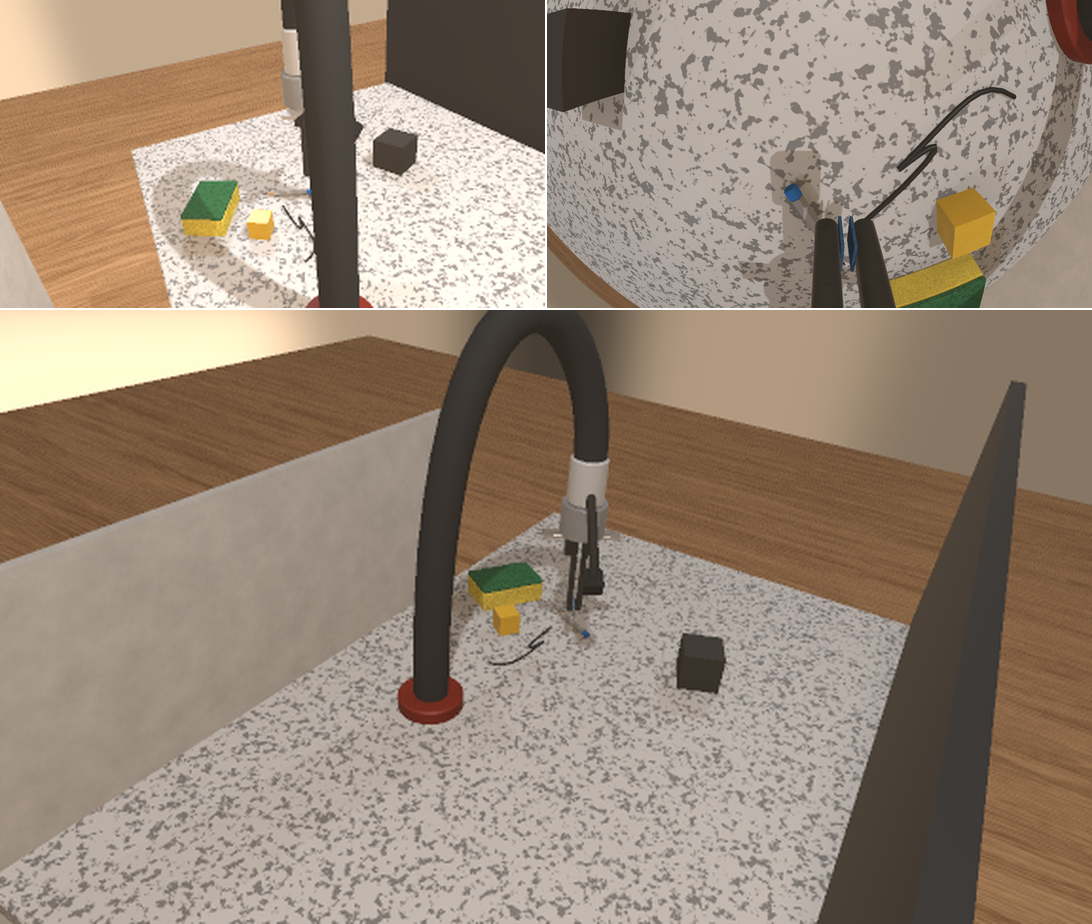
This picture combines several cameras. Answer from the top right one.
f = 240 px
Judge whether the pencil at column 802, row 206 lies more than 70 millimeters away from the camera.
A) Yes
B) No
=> A
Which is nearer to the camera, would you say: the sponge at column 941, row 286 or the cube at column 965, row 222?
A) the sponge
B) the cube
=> B
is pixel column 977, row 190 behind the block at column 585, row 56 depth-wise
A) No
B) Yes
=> B
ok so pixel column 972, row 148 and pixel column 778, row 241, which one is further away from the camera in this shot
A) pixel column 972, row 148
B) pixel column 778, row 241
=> B
